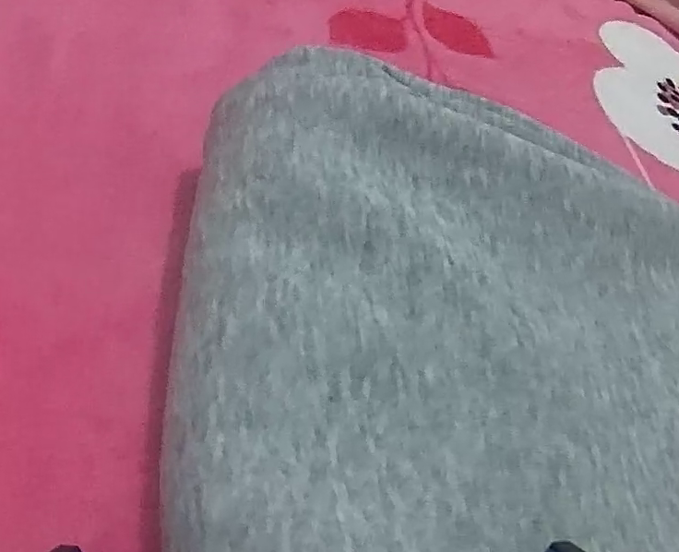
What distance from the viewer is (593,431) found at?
16.6 cm

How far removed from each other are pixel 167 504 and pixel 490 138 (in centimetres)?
14.0

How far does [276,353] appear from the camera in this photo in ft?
0.506

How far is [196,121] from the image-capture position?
25.5 cm

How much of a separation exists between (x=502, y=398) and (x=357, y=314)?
0.135ft

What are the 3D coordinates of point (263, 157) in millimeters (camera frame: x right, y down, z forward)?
(-20, -32, 184)

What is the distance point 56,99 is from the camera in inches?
9.46

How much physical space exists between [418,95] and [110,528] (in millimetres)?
161

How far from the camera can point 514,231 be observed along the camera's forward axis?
0.657 feet

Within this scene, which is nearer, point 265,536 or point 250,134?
point 265,536

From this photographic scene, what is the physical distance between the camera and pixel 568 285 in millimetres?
199

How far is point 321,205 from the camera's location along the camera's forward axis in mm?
179

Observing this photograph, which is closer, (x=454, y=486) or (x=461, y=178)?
(x=454, y=486)

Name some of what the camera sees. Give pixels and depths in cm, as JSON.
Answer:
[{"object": "grey fuzzy garment", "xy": [455, 389], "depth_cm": 16.1}]

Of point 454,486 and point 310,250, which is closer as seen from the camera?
point 454,486

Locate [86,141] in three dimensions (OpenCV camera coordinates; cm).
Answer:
(-8.8, -5.0, 22.9)

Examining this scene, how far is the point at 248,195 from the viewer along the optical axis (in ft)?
0.587
